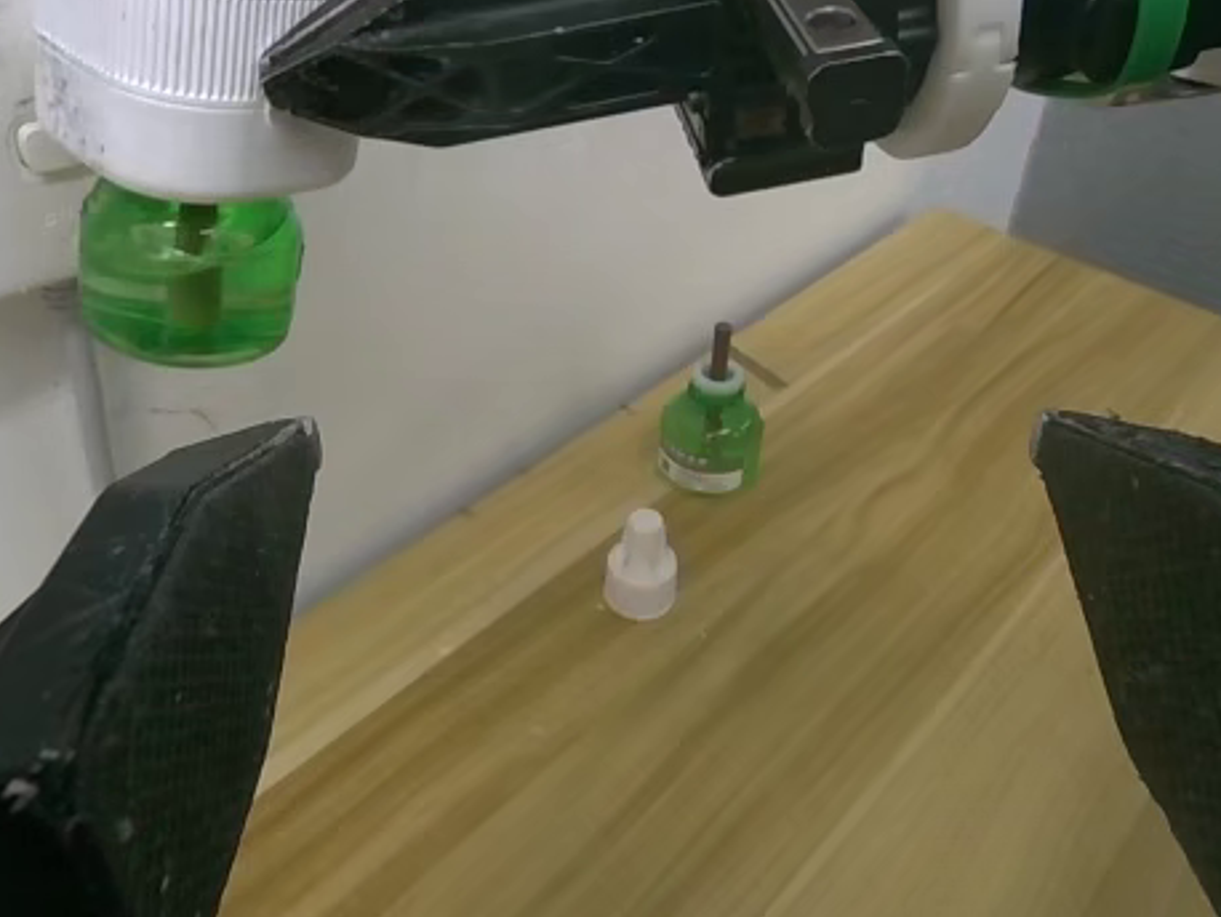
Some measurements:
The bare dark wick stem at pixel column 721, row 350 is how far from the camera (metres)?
0.470

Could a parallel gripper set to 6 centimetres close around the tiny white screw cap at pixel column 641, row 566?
yep

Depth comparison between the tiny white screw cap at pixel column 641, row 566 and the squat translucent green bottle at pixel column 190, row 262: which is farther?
tiny white screw cap

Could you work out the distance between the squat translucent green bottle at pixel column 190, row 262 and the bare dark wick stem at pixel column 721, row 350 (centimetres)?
29.5

